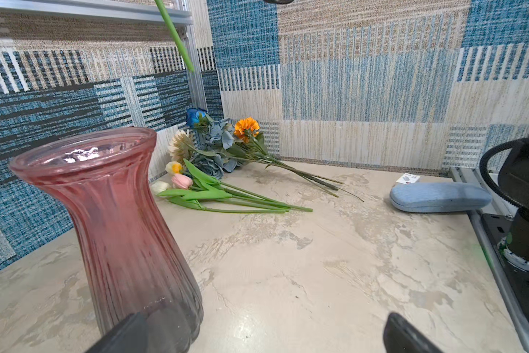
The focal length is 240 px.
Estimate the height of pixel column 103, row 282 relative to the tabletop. Around 11.3 cm.
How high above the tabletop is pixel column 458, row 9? Around 30.8 cm.
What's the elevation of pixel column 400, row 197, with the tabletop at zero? Around 2.7 cm.
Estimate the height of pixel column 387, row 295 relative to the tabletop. Around 0.0 cm.
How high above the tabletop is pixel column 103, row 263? Around 13.1 cm.
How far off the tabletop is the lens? Around 26.3 cm.
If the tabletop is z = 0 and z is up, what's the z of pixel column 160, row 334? Around 5.0 cm.
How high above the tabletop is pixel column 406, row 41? Around 26.3 cm.
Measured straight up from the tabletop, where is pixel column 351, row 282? Around 0.0 cm.
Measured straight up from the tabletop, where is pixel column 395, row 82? Around 18.6 cm.
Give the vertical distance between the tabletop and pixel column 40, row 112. Around 20.9 cm.
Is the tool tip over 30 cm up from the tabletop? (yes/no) No.
